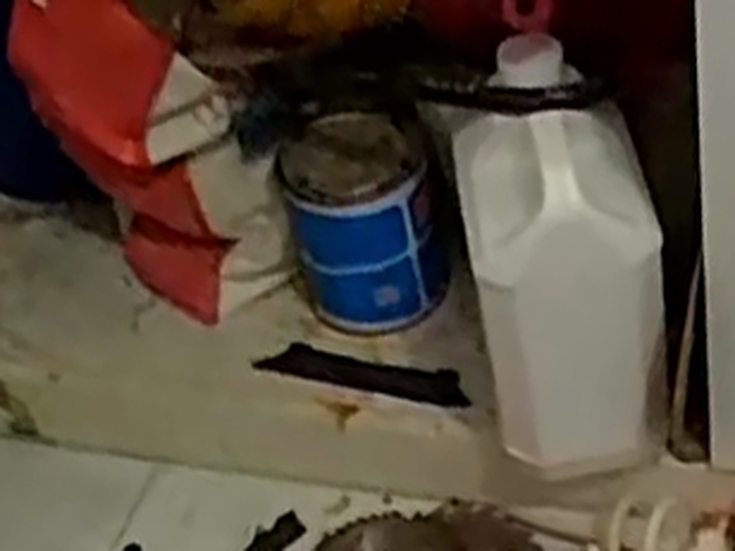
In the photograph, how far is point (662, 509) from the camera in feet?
2.89

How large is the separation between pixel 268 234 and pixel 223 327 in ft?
0.25

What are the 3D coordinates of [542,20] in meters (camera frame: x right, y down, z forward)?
(0.095, -0.140, 0.780)

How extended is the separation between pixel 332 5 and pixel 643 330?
37.2 cm

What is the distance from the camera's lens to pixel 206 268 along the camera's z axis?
105.0cm

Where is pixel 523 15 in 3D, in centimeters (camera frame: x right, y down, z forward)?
(8.5, -14.2, 77.7)

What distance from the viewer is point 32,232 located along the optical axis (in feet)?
3.83

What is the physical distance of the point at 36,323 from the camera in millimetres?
1094

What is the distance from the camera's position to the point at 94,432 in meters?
1.04

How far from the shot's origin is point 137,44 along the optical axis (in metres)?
0.94

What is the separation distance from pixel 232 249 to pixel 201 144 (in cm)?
8.4

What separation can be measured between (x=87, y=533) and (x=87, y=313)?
162mm

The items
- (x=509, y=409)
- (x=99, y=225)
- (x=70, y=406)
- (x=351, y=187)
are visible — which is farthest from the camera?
(x=99, y=225)

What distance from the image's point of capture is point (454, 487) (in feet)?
3.11

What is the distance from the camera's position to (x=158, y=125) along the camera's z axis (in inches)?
38.61

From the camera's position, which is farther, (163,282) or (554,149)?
(163,282)

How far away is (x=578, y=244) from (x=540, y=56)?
121 millimetres

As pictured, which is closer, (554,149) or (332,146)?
(554,149)

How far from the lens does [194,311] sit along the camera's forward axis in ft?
3.44

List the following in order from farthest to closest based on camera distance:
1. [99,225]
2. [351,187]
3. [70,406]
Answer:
1. [99,225]
2. [70,406]
3. [351,187]

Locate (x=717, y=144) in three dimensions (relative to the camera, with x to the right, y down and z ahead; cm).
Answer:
(17.6, -6.6, 71.0)

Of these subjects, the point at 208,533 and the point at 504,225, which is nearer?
the point at 504,225

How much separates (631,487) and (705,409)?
0.08 m
